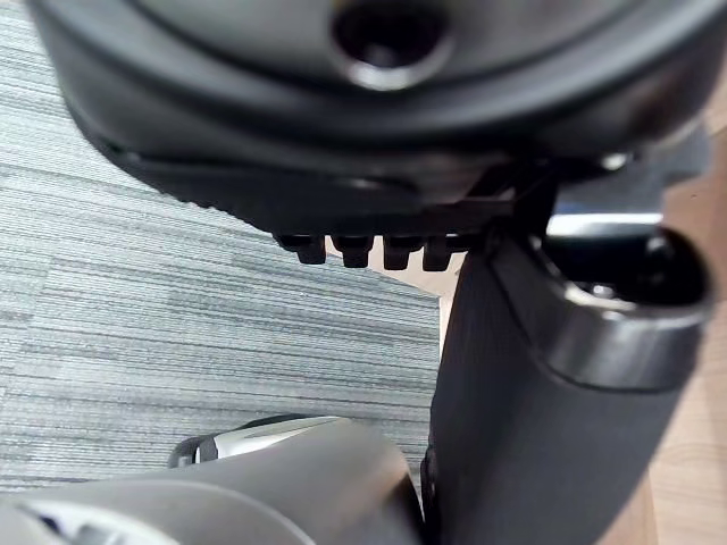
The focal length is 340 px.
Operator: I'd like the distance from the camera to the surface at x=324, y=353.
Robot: 53.7 centimetres
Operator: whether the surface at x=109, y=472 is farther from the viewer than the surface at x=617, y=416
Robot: yes
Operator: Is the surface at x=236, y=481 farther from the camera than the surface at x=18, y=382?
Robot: no
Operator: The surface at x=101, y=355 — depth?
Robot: 45.0 centimetres
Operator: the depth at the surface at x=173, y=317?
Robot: 48.8 centimetres
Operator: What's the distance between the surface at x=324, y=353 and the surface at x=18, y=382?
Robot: 38.5 centimetres
